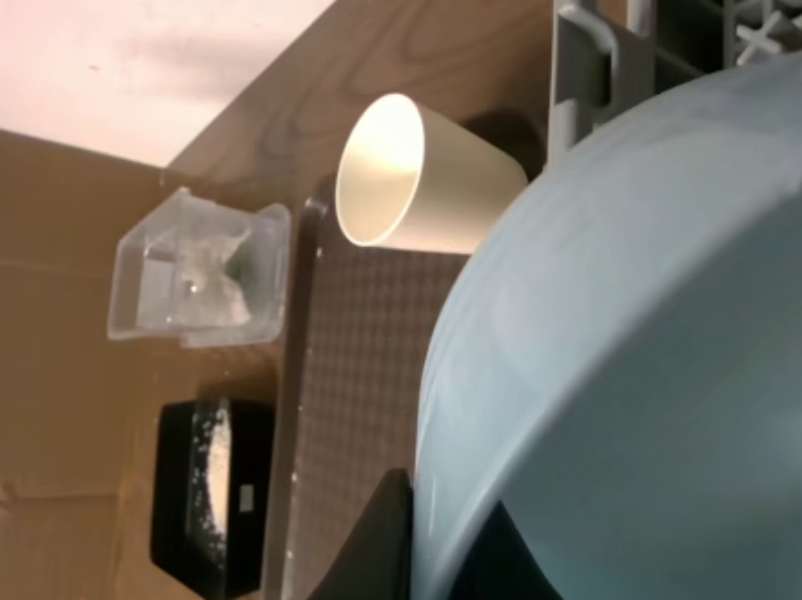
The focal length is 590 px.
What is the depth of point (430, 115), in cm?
27.3
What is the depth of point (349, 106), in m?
0.515
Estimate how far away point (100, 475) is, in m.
1.027
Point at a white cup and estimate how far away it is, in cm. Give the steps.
Position in the image: (430, 185)
Opposite edges: (387, 247), (457, 126)
Span in pixels = sqrt((457 - 387)**2 + (247 - 126)**2) = 140 px
Physical span ~ 6.7 cm
Depth = focal length * physical span / span in pixels = 590 * 6.7 / 140 = 28.2 cm
